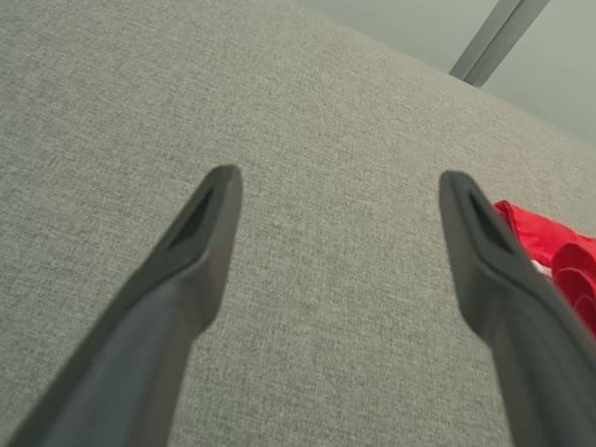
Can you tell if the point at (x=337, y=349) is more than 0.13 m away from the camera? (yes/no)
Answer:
yes
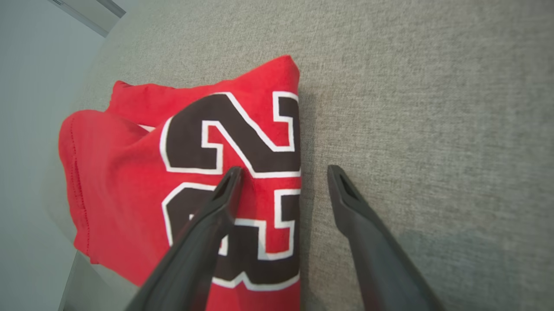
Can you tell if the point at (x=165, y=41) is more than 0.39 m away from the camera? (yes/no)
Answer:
no
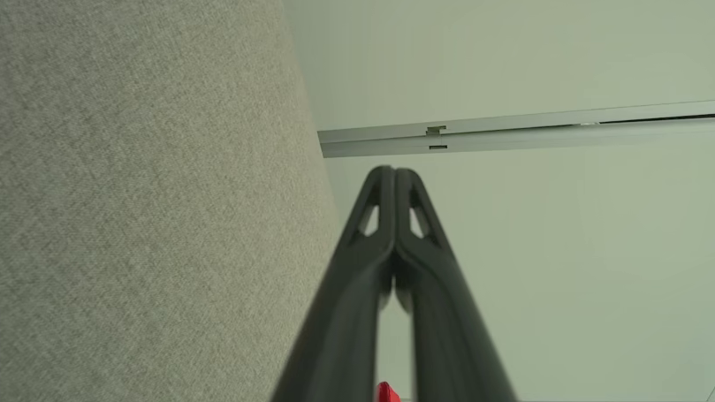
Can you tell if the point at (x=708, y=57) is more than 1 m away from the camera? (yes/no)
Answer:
no
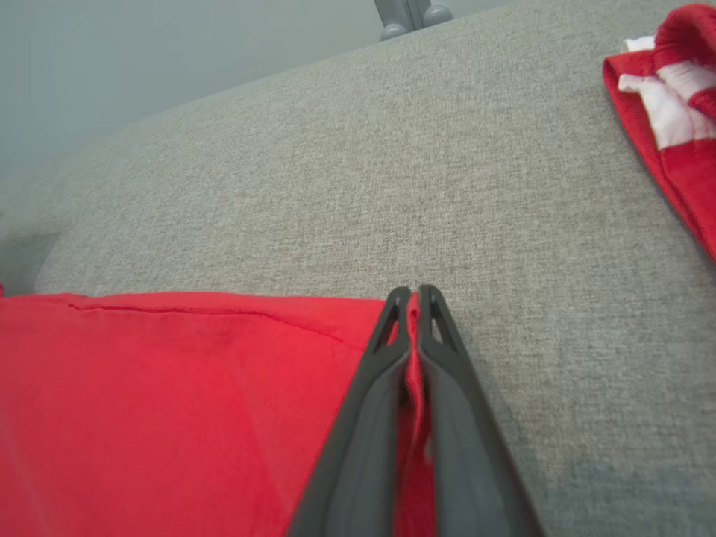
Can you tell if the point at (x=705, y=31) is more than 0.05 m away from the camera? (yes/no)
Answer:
yes
